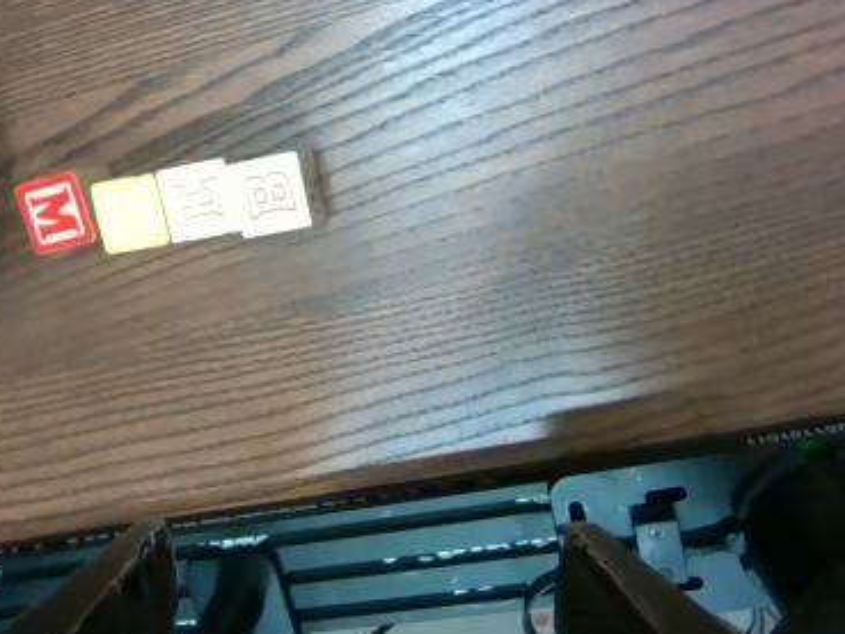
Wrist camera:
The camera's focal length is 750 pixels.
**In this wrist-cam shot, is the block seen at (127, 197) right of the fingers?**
No.

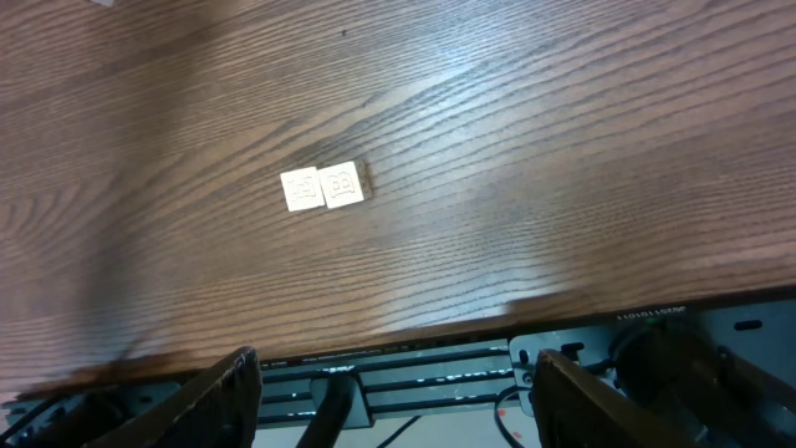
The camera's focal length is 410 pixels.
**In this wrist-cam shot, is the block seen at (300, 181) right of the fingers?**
No.

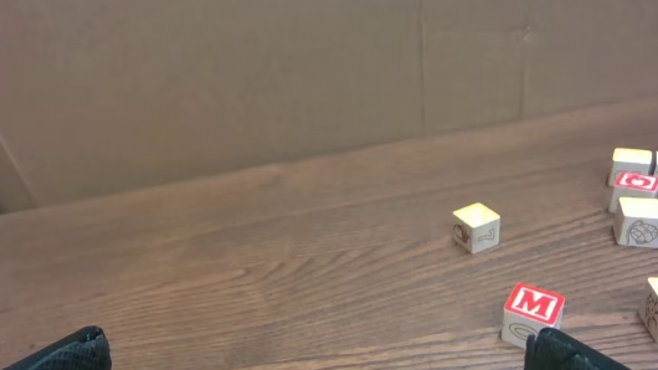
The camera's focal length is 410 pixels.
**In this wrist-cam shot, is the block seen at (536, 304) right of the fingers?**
Yes.

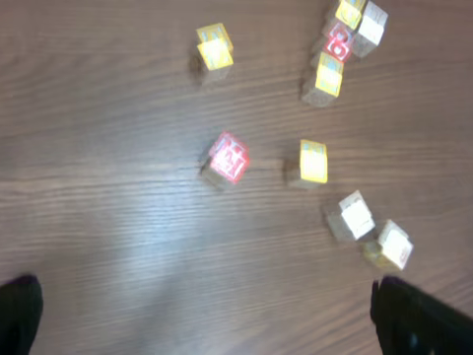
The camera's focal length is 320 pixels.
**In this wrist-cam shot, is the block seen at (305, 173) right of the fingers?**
Yes.

